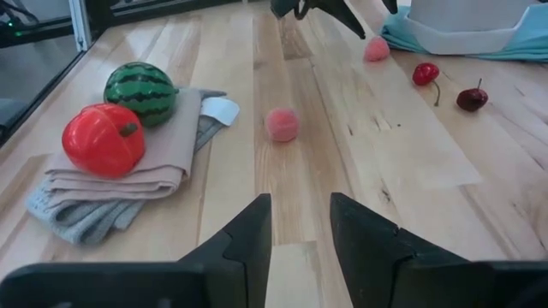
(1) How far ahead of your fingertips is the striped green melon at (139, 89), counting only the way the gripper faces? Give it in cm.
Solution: 14.9
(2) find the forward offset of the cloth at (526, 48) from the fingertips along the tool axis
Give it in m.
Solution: 0.221
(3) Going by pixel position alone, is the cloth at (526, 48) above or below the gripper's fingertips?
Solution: Above
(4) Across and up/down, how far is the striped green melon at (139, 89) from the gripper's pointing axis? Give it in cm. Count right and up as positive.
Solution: -12.8, 2.6
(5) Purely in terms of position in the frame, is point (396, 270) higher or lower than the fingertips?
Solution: Lower
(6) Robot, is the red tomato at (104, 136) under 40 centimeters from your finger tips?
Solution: Yes
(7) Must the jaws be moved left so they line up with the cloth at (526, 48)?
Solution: No
